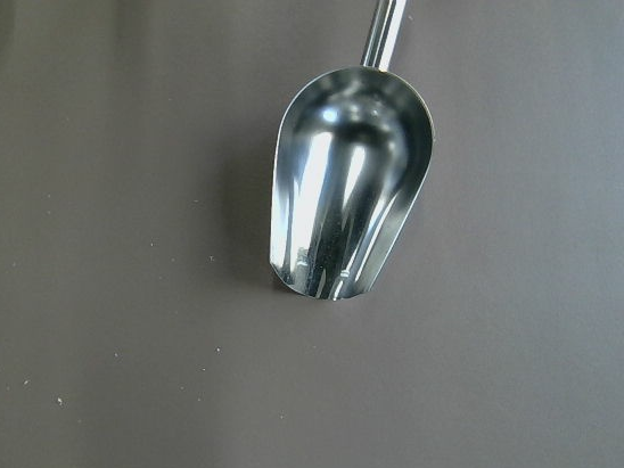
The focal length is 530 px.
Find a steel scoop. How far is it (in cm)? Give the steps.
Pixel: (356, 133)
Edge pixels: (279, 135), (428, 160)
Size in the image = sqrt((428 - 279)^2 + (160 - 135)^2) = 151 px
True size ≈ 9.3 cm
Depth = focal length * true size / size in the image = 530 * 9.3 / 151 = 32.6 cm
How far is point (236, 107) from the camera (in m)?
0.38
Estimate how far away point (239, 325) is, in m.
0.36
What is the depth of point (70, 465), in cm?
35.1
